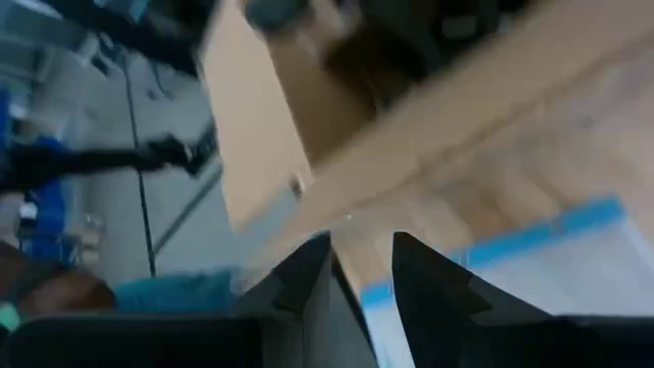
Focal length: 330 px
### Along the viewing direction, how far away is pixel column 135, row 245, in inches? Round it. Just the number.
104

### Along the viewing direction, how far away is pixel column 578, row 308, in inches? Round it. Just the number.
13

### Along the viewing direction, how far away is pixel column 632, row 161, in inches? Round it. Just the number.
13

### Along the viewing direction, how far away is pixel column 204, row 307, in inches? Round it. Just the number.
37

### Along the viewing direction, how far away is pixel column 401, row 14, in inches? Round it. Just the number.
8

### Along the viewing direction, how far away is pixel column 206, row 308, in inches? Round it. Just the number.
37

